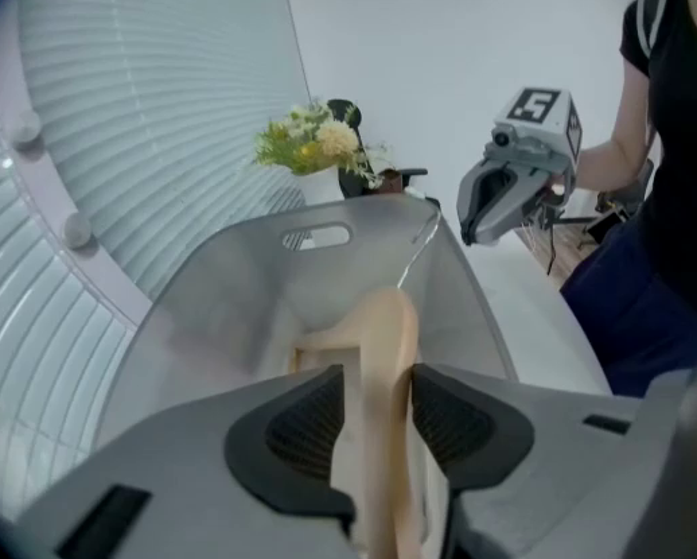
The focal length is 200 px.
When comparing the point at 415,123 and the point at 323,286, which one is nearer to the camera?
the point at 323,286

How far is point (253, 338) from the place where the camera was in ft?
0.86

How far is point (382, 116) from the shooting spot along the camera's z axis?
3.074 ft

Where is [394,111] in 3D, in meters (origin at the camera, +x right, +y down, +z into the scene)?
(0.235, -0.953, 0.913)

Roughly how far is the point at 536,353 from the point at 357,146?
1.471ft

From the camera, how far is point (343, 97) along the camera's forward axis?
2.830ft

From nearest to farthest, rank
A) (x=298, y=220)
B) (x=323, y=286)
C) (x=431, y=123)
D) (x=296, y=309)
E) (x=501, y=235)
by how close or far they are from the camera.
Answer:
(x=501, y=235) → (x=298, y=220) → (x=323, y=286) → (x=296, y=309) → (x=431, y=123)

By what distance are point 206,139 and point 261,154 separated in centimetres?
16.0

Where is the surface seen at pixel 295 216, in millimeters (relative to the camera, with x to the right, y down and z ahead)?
(-57, -66, 208)

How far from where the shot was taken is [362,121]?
0.96 metres

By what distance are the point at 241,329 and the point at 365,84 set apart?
4.085 feet

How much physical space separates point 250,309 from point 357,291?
0.14 meters

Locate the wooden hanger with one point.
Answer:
(384, 345)

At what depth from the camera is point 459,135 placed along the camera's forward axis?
3.258 ft

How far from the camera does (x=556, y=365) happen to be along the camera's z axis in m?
0.21

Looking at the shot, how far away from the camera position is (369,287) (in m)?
0.26

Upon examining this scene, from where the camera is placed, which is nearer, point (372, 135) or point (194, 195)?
point (194, 195)

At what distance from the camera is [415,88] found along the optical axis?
808mm
